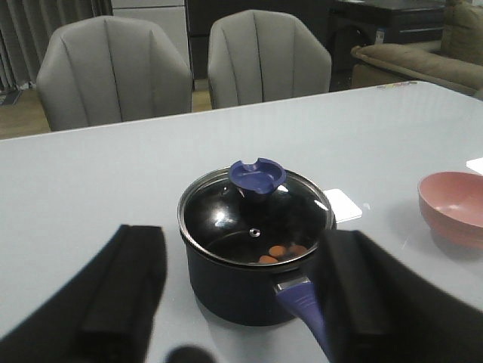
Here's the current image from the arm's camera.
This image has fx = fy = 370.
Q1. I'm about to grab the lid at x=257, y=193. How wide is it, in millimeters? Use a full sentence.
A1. The lid at x=257, y=193 is approximately 115 mm in width.

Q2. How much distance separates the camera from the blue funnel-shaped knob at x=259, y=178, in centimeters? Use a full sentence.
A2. The camera sees the blue funnel-shaped knob at x=259, y=178 at a depth of 39.8 cm.

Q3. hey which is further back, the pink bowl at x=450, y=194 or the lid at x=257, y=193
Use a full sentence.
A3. Given the pink bowl at x=450, y=194 and the lid at x=257, y=193, the farther one from the lens is the pink bowl.

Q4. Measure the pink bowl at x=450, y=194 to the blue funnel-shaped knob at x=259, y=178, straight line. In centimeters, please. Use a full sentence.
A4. Measured point to point, the pink bowl at x=450, y=194 and the blue funnel-shaped knob at x=259, y=178 are 30.9 cm apart.

